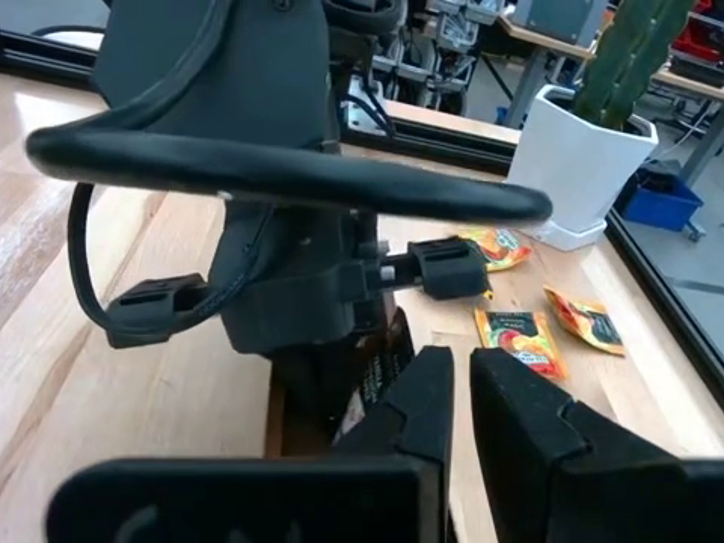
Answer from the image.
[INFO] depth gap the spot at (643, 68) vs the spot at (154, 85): 29.5 centimeters
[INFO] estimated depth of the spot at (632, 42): 42.6 centimeters
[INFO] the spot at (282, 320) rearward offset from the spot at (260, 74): 4.3 centimeters
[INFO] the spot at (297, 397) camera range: 26.6 centimeters
